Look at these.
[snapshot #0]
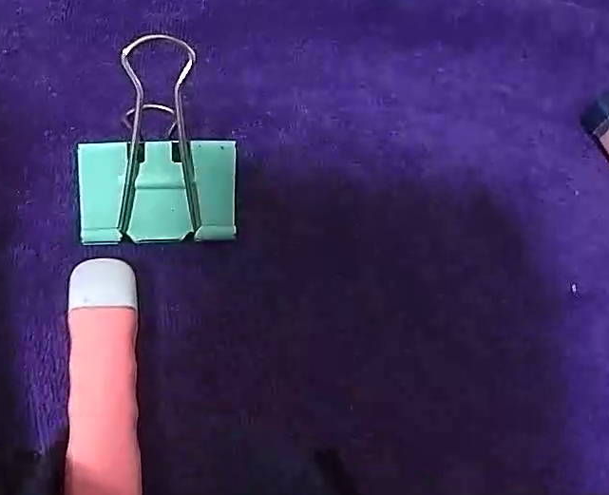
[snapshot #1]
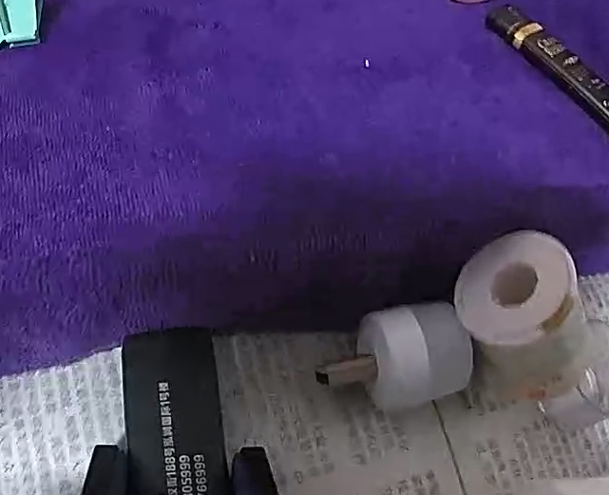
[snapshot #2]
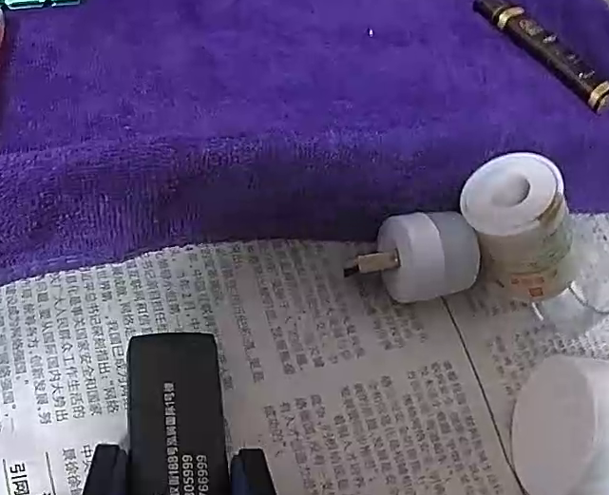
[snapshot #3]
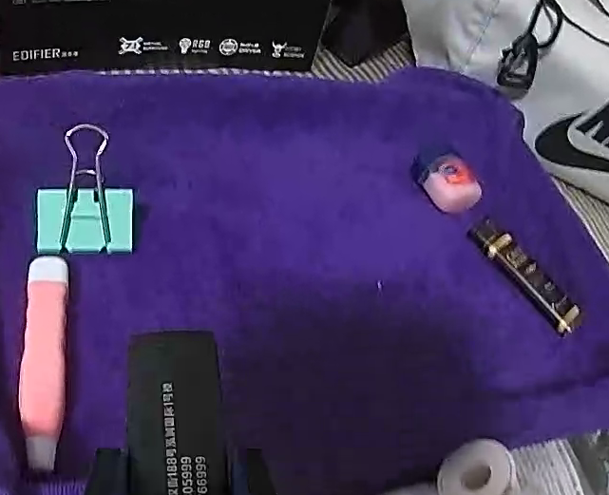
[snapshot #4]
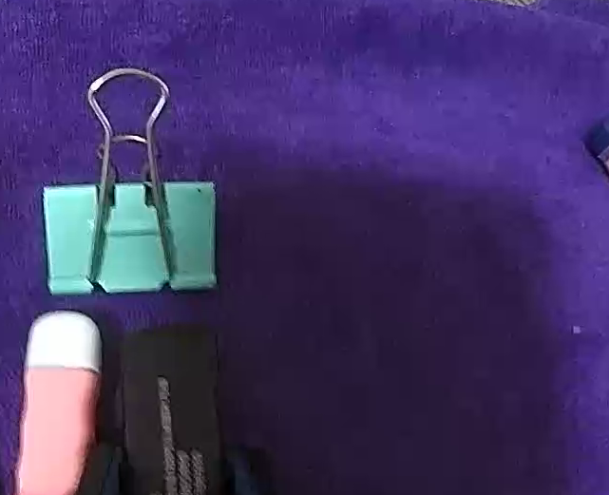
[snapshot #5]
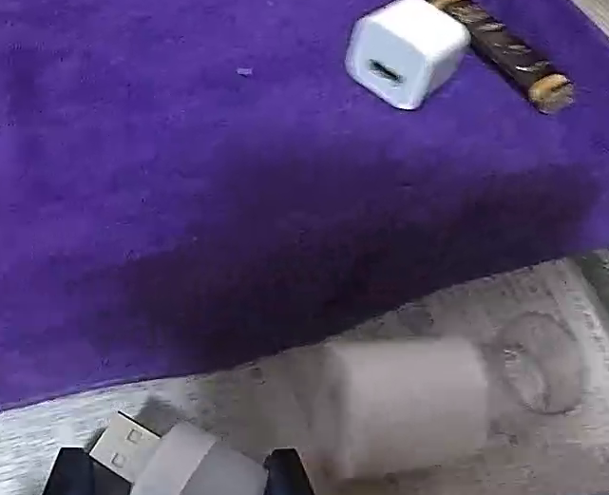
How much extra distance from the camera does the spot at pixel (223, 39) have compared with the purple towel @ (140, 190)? 0.043 meters
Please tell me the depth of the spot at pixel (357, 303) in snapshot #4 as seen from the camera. 0.154 meters
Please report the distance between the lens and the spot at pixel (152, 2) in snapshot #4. 0.162 meters
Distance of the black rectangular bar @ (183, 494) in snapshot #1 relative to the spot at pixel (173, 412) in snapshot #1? 0.018 meters
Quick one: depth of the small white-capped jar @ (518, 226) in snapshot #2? 0.141 meters
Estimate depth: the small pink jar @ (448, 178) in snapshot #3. 0.320 meters
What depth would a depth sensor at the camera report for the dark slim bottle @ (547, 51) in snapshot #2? 0.247 meters
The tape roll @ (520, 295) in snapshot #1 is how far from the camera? 0.128 meters
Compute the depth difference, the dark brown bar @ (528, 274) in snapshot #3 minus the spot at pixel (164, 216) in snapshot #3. 0.040 meters
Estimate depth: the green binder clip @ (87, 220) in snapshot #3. 0.233 meters
